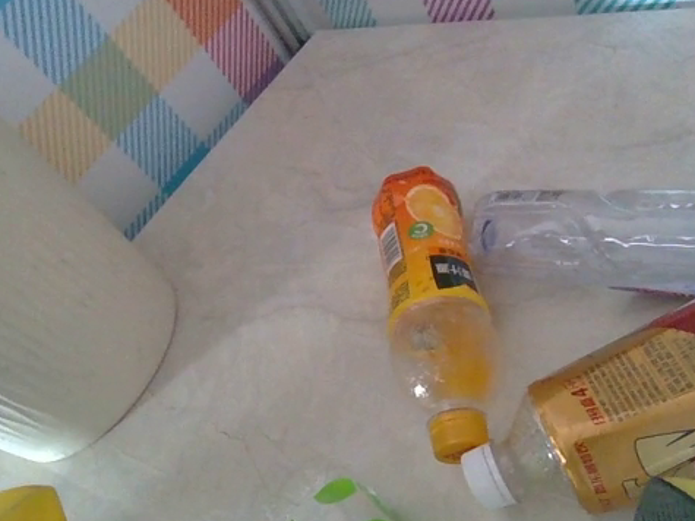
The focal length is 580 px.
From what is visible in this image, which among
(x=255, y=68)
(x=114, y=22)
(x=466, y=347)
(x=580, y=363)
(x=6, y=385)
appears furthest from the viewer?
(x=255, y=68)

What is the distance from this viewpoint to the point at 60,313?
17.24 inches

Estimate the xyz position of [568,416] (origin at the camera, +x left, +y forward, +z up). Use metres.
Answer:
(-0.096, 0.246, -0.068)

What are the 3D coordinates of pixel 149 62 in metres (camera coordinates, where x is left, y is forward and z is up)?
(0.249, 0.735, 0.249)

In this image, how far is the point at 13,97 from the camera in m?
0.64

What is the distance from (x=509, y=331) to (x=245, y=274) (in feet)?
0.88

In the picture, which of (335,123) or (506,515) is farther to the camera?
(335,123)

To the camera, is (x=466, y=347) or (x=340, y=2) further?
(x=340, y=2)

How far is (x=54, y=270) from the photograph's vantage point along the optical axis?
1.422 feet

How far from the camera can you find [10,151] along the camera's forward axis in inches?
16.80

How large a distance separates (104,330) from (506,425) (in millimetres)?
330

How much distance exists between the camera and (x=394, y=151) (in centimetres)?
54.3

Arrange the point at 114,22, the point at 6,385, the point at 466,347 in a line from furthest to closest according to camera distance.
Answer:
the point at 114,22 > the point at 6,385 > the point at 466,347

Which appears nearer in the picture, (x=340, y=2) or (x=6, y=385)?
(x=6, y=385)

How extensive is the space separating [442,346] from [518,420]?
60 millimetres

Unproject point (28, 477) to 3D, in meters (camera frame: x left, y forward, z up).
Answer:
(0.296, 0.515, -0.202)

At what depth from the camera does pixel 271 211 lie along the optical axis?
1.916 feet

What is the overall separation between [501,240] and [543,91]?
0.652 ft

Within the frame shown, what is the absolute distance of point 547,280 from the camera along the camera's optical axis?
0.36 metres

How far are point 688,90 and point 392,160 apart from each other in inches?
9.25

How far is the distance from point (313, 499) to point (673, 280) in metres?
0.22

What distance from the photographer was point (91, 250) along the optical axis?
0.47 metres

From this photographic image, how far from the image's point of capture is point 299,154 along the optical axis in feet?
2.05
